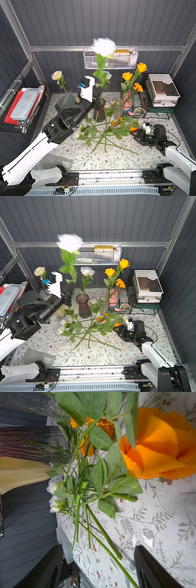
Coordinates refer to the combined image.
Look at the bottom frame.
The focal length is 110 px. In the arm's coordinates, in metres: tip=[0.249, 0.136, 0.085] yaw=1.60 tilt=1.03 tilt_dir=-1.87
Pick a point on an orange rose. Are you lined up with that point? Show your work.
Orange rose: pixel (164, 442)
Going straight down, the gripper lands at: (154, 525)
Gap right in the picture ≈ 0.027 m
Gap up in the picture ≈ 0.081 m
Picture right, in the arm's axes = (cos(yaw), sin(yaw)) = (cos(1.60), sin(1.60)) = (-0.029, 1.000)
Picture up, in the arm's axes = (-sin(yaw), cos(yaw)) = (-1.000, -0.029)
Move = gap right × picture right + gap up × picture up = 0.027 × (-0.029, 1.000) + 0.081 × (-1.000, -0.029) = (-0.082, 0.025) m
New position = tip + move = (0.249, 0.136) + (-0.082, 0.025) = (0.167, 0.161) m
Distance to move = √((-0.082)² + 0.025²) = 0.086 m
Lined up (within 0.02 m)? 0.086 ≥ 0.02, so no
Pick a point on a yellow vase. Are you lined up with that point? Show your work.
Yellow vase: pixel (15, 473)
Going straight down, the gripper lands at: (154, 525)
Gap right in the picture ≈ -0.414 m
Gap up in the picture ≈ 0.040 m
Picture right, in the arm's axes = (cos(yaw), sin(yaw)) = (cos(1.60), sin(1.60)) = (-0.029, 1.000)
Picture up, in the arm's axes = (-sin(yaw), cos(yaw)) = (-1.000, -0.029)
Move = gap right × picture right + gap up × picture up = -0.414 × (-0.029, 1.000) + 0.040 × (-1.000, -0.029) = (-0.028, -0.415) m
New position = tip + move = (0.249, 0.136) + (-0.028, -0.415) = (0.221, -0.279) m
Distance to move = √((-0.028)² + (-0.415)²) = 0.416 m
Lined up (within 0.02 m)? 0.416 ≥ 0.02, so no
